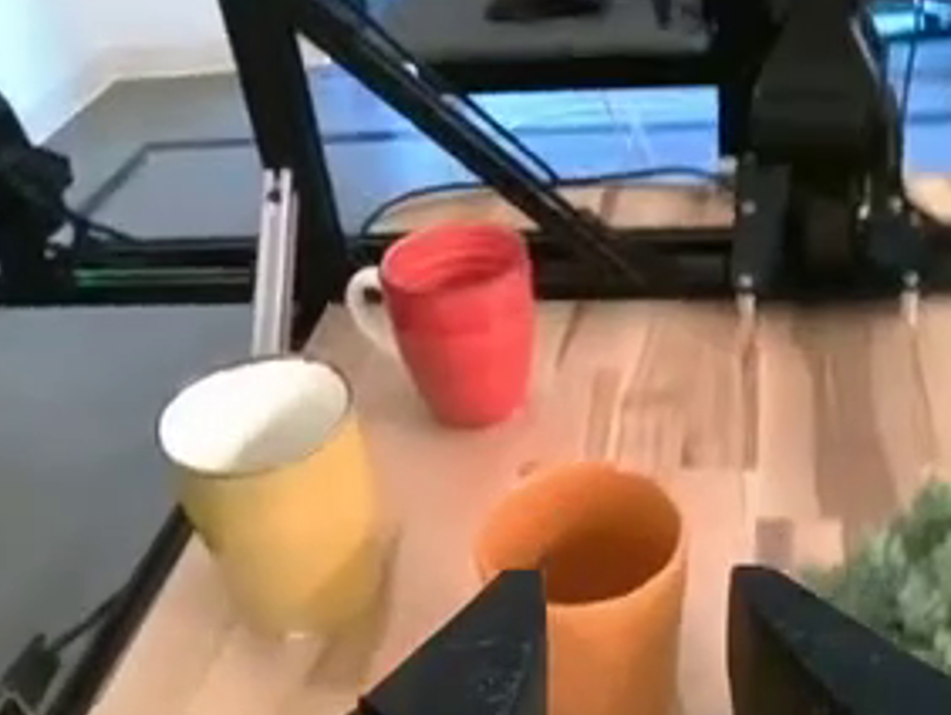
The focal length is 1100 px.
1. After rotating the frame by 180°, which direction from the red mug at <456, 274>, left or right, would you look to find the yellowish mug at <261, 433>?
right
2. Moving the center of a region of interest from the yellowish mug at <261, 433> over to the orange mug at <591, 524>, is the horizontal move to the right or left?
right
